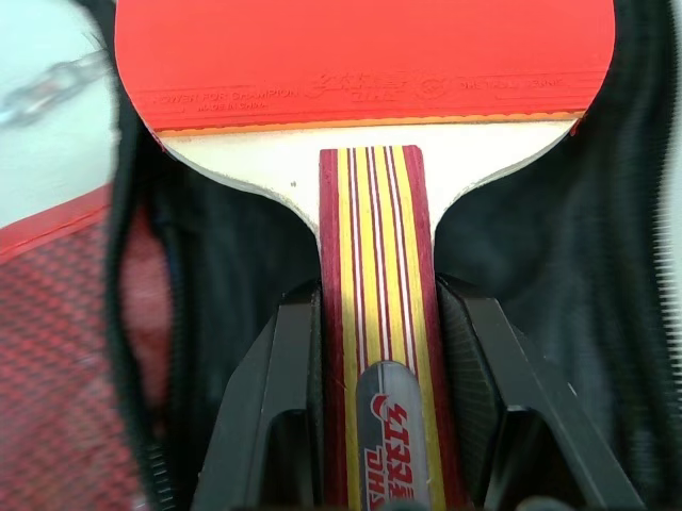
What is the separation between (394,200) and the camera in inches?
3.78

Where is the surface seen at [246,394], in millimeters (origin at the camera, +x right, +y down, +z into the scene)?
(-13, 20, 62)

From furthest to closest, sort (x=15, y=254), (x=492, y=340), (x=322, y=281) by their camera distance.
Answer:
1. (x=15, y=254)
2. (x=322, y=281)
3. (x=492, y=340)

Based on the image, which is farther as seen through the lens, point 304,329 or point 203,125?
point 203,125

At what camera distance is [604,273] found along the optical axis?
0.404 feet

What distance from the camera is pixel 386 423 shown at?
0.236ft

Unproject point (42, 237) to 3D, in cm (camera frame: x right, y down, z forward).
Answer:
(-10.2, -0.6, 14.5)

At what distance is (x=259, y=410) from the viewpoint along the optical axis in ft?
0.195

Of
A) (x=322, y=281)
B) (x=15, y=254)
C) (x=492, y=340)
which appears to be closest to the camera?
(x=492, y=340)

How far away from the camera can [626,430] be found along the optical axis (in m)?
0.108

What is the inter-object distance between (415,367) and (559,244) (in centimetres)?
7.7

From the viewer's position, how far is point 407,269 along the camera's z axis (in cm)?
8.7

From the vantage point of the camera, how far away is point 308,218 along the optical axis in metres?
0.100

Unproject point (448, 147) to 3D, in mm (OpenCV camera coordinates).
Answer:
(29, -28, 108)

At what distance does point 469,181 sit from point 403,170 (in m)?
0.018

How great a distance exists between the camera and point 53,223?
14.7 centimetres

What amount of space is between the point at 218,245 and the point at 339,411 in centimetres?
7.9

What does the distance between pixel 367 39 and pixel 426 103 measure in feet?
0.079

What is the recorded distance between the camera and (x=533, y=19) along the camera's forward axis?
11.3 centimetres

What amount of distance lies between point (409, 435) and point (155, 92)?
0.104m

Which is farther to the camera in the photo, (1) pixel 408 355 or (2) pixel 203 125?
(2) pixel 203 125
